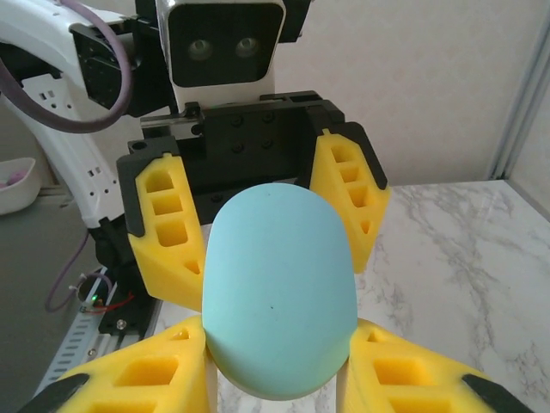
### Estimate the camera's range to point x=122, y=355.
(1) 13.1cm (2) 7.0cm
(2)

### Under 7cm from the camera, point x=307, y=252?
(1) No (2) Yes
(1)

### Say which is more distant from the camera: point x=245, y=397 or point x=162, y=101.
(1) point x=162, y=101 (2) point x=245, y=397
(2)

